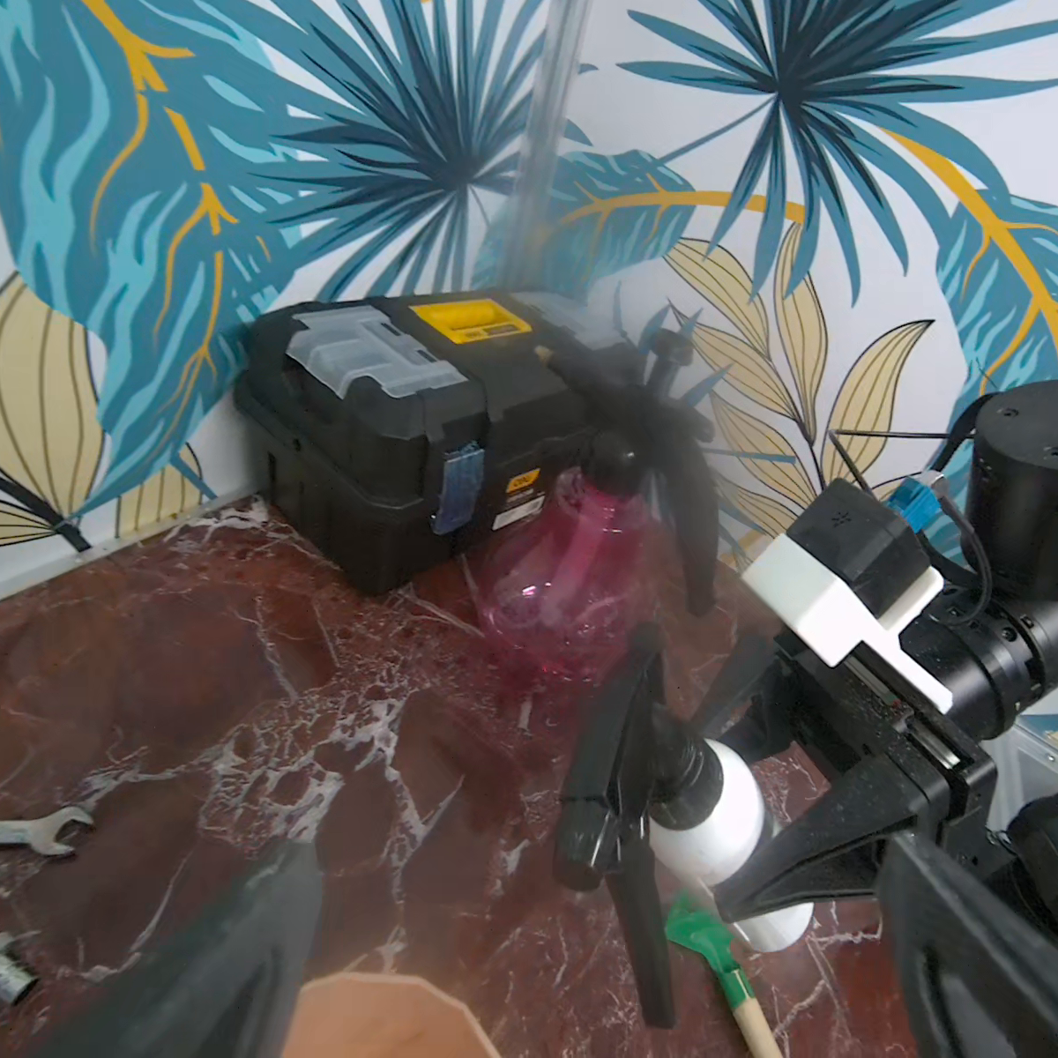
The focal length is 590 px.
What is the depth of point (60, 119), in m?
0.363
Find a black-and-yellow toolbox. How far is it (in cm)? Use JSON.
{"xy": [406, 402], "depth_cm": 45.8}
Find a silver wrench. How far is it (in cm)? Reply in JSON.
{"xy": [35, 831], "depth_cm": 33.5}
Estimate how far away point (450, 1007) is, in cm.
24.3
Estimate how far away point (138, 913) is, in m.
0.328
